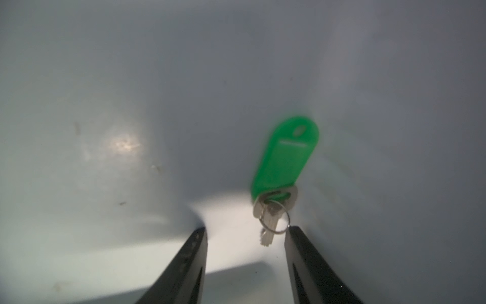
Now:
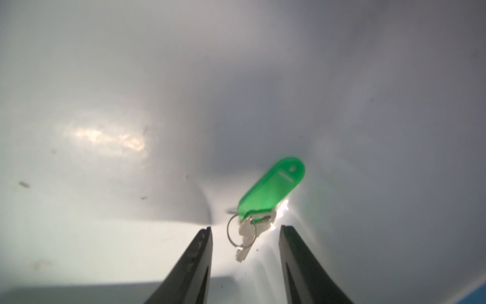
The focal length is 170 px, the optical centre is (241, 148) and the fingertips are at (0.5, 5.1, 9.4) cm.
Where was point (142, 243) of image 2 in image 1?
[146, 247]
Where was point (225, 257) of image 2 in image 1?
[250, 242]
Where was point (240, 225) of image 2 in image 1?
[253, 208]
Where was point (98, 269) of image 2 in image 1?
[117, 279]
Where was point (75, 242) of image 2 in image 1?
[76, 263]
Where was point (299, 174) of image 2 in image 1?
[311, 136]
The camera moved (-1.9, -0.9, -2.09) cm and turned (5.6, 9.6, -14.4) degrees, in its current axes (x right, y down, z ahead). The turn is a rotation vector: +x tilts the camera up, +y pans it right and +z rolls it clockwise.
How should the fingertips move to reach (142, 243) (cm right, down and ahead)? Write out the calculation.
Same point in image 1: (146, 247)
Lens distortion: small
Without the rotation = (146, 247) rotated by (-5.6, -9.6, 14.4) degrees = (67, 249)
Disparity in x = 67 - 142 = -75 px
Pixels from centre = 67 - 241 = -174 px
Depth = (focal length * move right - pixels from centre * move ahead) / disparity = (170 * (-1.9) - (-174) * (-2.09)) / (-75) = (-323 - 363.66) / (-75) = -686.66 / (-75) = 9.2 cm
Right of the camera ≈ -5.3 cm
Down from the camera ≈ 4.8 cm
Offset = (right, down, depth) - fingertips = (-5.3, 4.8, 9.2) - (0.5, 5.1, 9.4) = (-5.8, -0.3, -0.2) cm
Would closing now pinch that exact spot? no
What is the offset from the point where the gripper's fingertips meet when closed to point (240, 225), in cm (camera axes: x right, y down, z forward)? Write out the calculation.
Same point in image 1: (253, 208)
Lens distortion: small
Without the rotation = (253, 208) rotated by (-5.6, -9.6, 14.4) degrees = (206, 225)
Disparity in x = 206 - 240 = -34 px
Pixels from centre = 206 - 241 = -35 px
Depth = (focal length * move right - pixels from centre * move ahead) / disparity = (170 * (-1.9) - (-35) * (-2.09)) / (-34) = (-323 - 73.15) / (-34) = -396.15 / (-34) = 11.7 cm
Right of the camera ≈ 0.0 cm
Down from the camera ≈ 4.9 cm
Offset = (right, down, depth) - fingertips = (0.0, 4.9, 11.7) - (0.5, 5.1, 9.4) = (-0.5, -0.2, 2.3) cm
Would closing now pinch that exact spot? no
